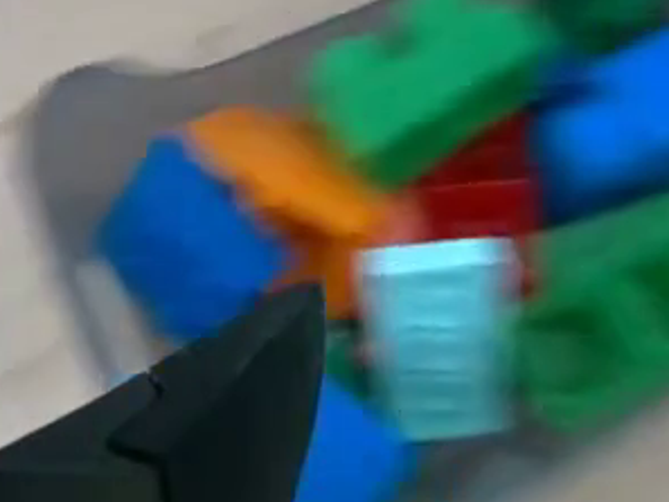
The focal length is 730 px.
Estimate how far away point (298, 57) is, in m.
0.271
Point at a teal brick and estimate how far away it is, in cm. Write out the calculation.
Location: (440, 334)
Edge pixels: (435, 239), (452, 437)
Span in pixels = sqrt((452 - 435)**2 + (437 - 239)**2) = 199 px
True span ~ 5.3 cm
Depth = focal length * true span / span in pixels = 730 * 5.3 / 199 = 19.4 cm
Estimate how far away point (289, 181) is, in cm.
20.3
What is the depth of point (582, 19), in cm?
24.7
